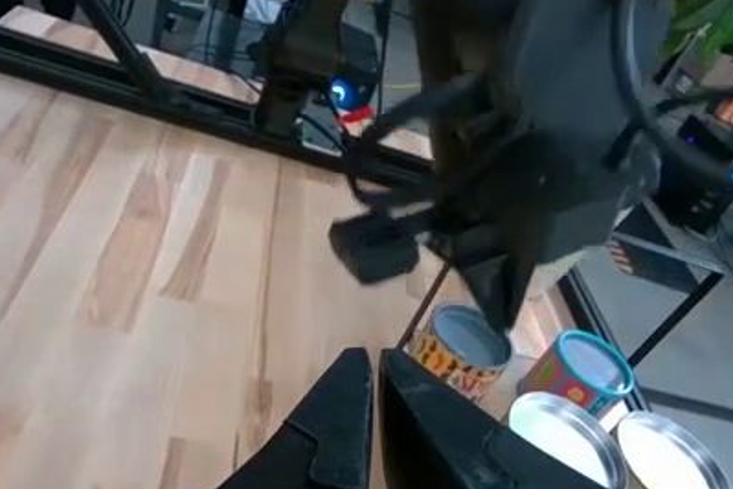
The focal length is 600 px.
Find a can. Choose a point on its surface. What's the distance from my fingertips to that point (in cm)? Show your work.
Where the fingertips would meet: pixel (385, 380), depth ~ 10.9 cm
Can: pixel (546, 420), depth ~ 31.8 cm
Forward = object depth - fingertip depth = 31.8 - 10.9 = 20.9 cm
Right of the fingertips ~ 10.6 cm
Down from the fingertips ~ 5.7 cm
Total distance = sqrt(forward**2 + right**2 + down**2) = sqrt(20.9**2 + 10.6**2 + 5.7**2) = 24.1 cm
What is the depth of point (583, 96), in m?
0.22
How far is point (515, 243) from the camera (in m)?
0.30
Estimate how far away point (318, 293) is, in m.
0.56
